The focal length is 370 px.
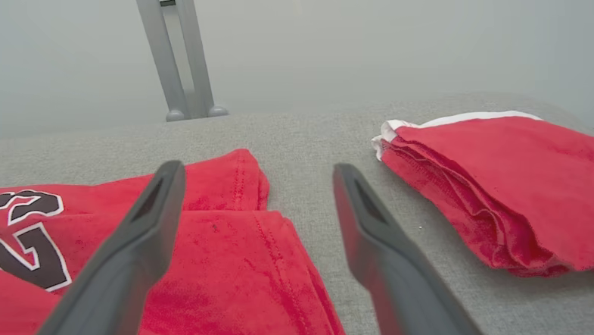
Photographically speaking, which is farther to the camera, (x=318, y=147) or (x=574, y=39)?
(x=574, y=39)

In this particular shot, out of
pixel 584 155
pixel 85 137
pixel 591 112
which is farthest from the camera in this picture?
pixel 591 112

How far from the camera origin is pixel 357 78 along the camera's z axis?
0.73 metres

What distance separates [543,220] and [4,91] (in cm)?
85.9

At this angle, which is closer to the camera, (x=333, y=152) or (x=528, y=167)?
(x=528, y=167)

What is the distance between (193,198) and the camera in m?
0.26

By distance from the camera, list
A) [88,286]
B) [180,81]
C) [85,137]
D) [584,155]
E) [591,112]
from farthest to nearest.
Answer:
[591,112]
[180,81]
[85,137]
[584,155]
[88,286]

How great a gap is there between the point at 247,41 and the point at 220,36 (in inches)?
1.93

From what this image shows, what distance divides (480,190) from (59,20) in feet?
2.29

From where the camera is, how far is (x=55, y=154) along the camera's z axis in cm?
36.9

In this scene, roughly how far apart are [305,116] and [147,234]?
13.61 inches

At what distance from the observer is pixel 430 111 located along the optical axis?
1.368 feet

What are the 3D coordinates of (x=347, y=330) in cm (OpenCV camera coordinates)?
(2.7, 8.8, 21.3)

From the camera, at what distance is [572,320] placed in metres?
0.22

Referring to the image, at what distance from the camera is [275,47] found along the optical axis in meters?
0.67

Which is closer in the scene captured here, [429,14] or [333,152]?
[333,152]

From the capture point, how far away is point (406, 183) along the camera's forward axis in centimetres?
30.7

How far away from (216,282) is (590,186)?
24.6cm

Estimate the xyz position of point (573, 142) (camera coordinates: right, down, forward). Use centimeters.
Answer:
(20.8, -2.0, 30.7)

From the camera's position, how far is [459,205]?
248 mm

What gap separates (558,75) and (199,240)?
0.83 meters

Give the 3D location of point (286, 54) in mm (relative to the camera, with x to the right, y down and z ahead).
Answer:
(-20, -209, 684)

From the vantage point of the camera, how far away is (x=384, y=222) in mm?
90
